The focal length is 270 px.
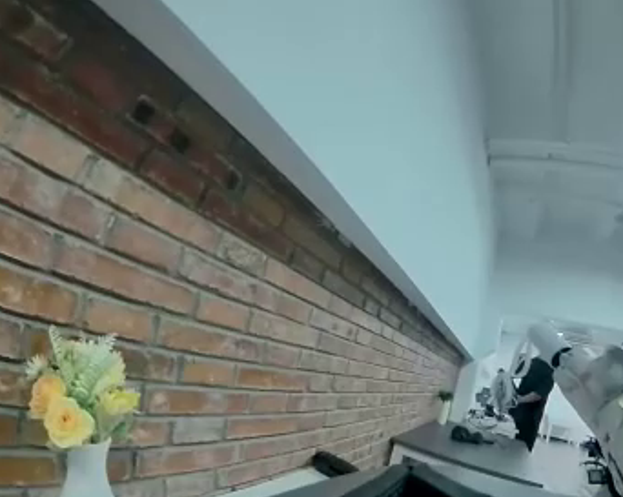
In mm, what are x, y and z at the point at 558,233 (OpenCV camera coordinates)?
(2830, -384, 2486)

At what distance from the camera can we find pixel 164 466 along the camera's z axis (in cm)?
39.8

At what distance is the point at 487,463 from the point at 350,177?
1410 millimetres

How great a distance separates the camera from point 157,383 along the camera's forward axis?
0.423 m

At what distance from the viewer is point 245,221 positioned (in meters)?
0.569

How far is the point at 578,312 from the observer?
79.67 inches

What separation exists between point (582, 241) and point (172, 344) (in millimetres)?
3794

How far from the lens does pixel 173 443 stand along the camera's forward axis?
421 mm

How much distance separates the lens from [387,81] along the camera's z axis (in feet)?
2.143

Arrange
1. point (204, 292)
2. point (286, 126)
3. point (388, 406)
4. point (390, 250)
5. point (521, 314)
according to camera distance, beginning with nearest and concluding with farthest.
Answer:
1. point (286, 126)
2. point (204, 292)
3. point (390, 250)
4. point (388, 406)
5. point (521, 314)

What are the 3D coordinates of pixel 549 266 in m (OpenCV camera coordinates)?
(2.660, 0.035, 2.416)

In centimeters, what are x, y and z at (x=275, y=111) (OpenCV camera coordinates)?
(-5.9, -20.5, 43.4)

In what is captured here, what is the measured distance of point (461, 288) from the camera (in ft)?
4.911

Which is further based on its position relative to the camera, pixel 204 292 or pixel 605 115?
pixel 605 115

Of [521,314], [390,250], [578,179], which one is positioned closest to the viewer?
[390,250]

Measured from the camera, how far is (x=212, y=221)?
1.698ft

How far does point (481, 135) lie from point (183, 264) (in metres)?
1.843

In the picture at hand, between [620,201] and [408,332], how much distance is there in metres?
2.428

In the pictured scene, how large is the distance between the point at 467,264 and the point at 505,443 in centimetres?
134.7

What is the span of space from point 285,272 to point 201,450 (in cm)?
41.1

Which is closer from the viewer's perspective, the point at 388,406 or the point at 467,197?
the point at 388,406

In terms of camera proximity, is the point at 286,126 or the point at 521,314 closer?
the point at 286,126

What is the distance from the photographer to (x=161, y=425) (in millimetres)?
413
